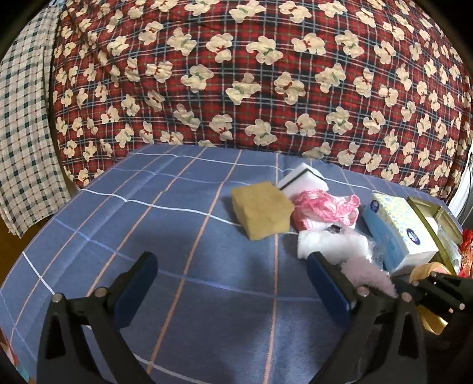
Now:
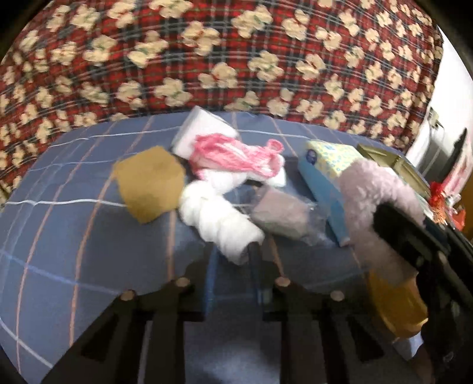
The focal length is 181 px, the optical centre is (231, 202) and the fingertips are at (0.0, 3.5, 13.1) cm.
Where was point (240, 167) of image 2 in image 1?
[332, 219]
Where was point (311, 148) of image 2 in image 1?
[375, 199]
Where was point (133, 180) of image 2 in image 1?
[255, 206]
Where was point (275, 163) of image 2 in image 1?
[353, 214]
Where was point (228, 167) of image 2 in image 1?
[325, 220]
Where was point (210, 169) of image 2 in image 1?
[311, 219]
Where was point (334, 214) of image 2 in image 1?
[388, 251]
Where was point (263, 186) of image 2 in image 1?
[341, 229]
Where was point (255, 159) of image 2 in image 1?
[342, 212]
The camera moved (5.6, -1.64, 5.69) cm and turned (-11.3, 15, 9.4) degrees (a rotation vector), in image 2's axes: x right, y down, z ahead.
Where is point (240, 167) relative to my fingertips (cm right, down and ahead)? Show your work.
Match in image 1: (332, 219)
Lens distortion: too large to triangulate
Estimated depth ≈ 16.3 cm
Right of the camera = (x - centre x) · depth / focal length = (240 - 231) · 16.3 / 181 = 0.8 cm
Down from the camera = (y - centre y) · depth / focal length = (167 - 202) · 16.3 / 181 = -3.2 cm
Offset = (right, down, depth) - fingertips = (0.8, -3.2, 16.3) - (0.0, 3.5, 13.1) = (0.8, -6.7, 3.2) cm
If I closed now, would that point be between the fingertips? no
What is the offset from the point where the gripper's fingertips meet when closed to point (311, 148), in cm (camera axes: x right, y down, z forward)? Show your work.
Match in image 1: (375, 199)
Lens distortion: too large to triangulate
Estimated depth ≈ 19.9 cm
Right of the camera ≈ 9.8 cm
Down from the camera ≈ -6.6 cm
Offset = (right, down, depth) - fingertips = (9.8, -6.6, 19.9) - (0.0, 3.5, 13.1) = (9.8, -10.1, 6.8) cm
If I closed now, would that point be between the fingertips? no
